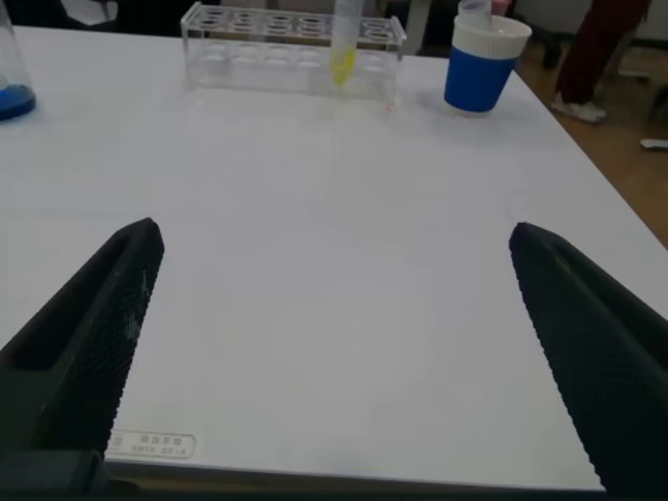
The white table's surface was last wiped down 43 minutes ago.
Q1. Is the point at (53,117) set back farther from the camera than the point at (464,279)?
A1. Yes

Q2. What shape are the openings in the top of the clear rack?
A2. Round

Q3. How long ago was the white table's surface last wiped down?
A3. 43 minutes ago

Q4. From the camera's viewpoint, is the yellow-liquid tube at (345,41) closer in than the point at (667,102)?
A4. Yes

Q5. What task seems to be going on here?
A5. Handling lab test tubes

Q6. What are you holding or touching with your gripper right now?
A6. Nothing; the gripper is open and empty.

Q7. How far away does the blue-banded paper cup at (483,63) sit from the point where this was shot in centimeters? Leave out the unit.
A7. 47.5

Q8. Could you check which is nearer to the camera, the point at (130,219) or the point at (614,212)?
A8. point at (130,219)

